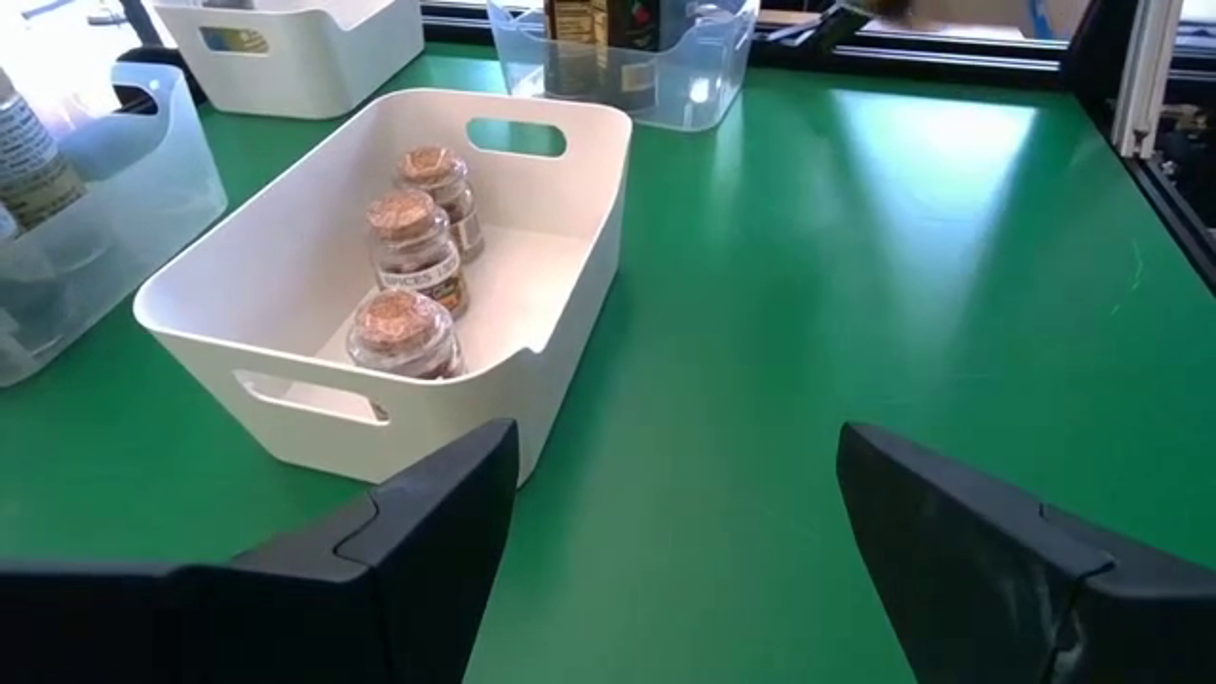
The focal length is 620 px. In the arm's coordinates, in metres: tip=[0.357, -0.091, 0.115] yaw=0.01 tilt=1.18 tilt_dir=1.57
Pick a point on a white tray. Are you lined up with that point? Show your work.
White tray: pixel (569, 190)
Going straight down, the gripper lands: below the image
Error right in the image: about -0.033 m
Error up in the image: about 0.238 m
Image right, in the arm's axes = (cos(yaw), sin(yaw)) = (cos(0.01), sin(0.01)) = (1.000, 0.010)
Image up, in the arm's axes = (-sin(yaw), cos(yaw)) = (-0.010, 1.000)
Move = error right * image right + error up * image up = -0.033 * (1.000, 0.010) + 0.238 * (-0.010, 1.000) = (-0.035, 0.238) m
Goal = tip + move = (0.357, -0.091) + (-0.035, 0.238) = (0.322, 0.147) m
Distance to move = sqrt((-0.035)^2 + 0.238^2) = 0.241 m
Lined up (within 0.02 m)? 0.241 >= 0.02, so no
